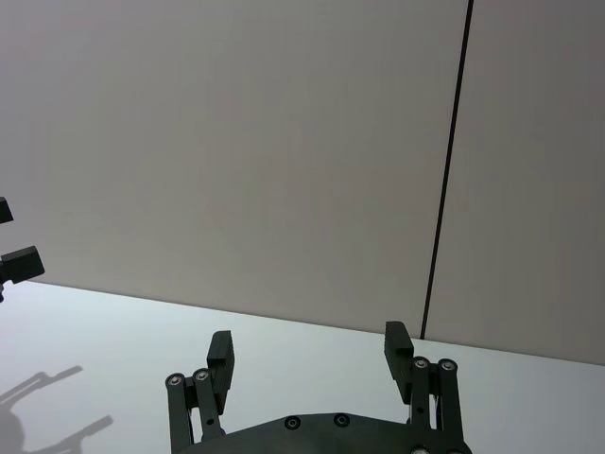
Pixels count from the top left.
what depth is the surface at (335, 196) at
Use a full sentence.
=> The image puts the surface at (335, 196) at a depth of 388 mm.
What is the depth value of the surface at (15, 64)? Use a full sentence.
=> Seen from the camera, the surface at (15, 64) lies at a depth of 439 mm.
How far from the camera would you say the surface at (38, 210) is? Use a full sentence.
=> The z-distance from the camera to the surface at (38, 210) is 512 mm.
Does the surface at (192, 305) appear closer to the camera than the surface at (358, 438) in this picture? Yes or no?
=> no
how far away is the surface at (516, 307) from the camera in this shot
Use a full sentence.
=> The surface at (516, 307) appears at a camera distance of 379 mm.
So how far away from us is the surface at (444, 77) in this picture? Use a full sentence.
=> Seen from the camera, the surface at (444, 77) lies at a depth of 321 mm.
